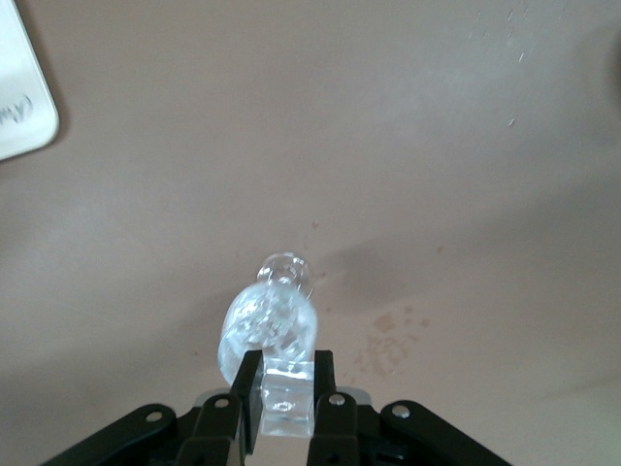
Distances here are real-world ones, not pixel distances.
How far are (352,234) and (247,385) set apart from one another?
33.2cm

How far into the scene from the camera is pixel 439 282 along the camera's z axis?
457 millimetres

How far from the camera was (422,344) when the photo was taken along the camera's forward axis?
469mm

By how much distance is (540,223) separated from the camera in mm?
445

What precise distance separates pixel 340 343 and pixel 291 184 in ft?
0.672

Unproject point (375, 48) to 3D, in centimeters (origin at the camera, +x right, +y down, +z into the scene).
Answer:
(7.1, -20.8, 41.6)

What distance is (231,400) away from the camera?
0.117 meters

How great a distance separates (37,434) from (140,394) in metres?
0.153

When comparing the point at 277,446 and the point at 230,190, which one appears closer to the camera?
the point at 230,190

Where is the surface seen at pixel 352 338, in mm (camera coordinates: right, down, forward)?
(50, 130, 469)

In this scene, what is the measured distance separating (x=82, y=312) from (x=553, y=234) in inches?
23.06

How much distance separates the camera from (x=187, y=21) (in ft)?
1.357

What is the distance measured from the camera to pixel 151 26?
41.4cm

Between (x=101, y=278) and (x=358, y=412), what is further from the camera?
(x=101, y=278)

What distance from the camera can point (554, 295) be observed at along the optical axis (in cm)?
45.8

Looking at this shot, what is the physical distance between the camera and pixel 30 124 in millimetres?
427

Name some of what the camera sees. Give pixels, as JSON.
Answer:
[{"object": "clear ice cube", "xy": [287, 390]}, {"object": "glass", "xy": [269, 325]}]

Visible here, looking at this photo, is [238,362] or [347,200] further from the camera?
[347,200]
